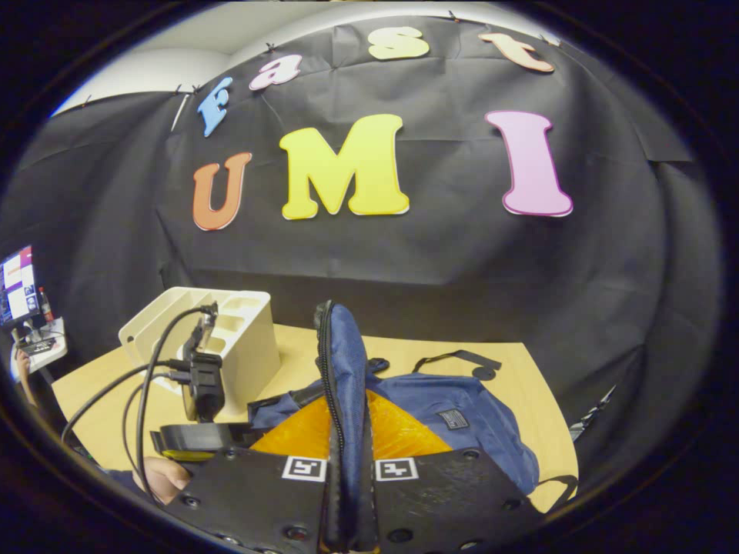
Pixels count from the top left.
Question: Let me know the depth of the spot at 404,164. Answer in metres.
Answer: 0.538m

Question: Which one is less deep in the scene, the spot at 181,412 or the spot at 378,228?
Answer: the spot at 181,412

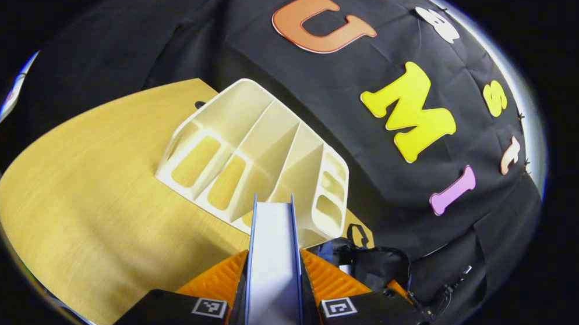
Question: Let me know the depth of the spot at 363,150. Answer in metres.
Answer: 0.635m

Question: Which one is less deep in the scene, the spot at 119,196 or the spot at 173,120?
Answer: the spot at 119,196

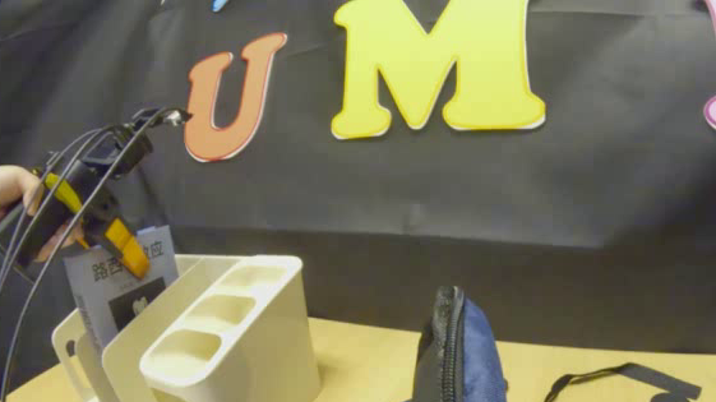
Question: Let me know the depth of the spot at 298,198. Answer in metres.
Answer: 0.766m

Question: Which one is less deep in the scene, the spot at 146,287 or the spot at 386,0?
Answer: the spot at 146,287

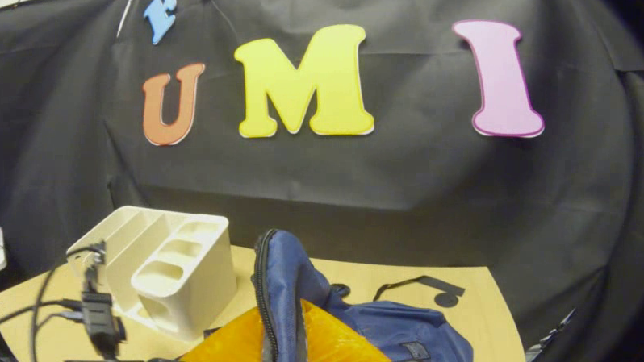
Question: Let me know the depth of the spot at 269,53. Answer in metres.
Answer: 0.616m

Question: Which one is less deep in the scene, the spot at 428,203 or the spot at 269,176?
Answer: the spot at 428,203

